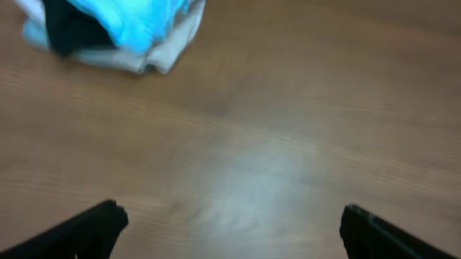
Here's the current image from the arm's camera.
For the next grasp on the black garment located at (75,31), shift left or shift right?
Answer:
left
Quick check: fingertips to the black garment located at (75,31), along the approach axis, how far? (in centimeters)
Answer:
32.9 centimeters
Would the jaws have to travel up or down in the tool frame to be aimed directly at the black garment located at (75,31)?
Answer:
up
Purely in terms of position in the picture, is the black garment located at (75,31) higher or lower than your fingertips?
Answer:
higher
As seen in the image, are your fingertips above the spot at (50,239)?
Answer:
yes
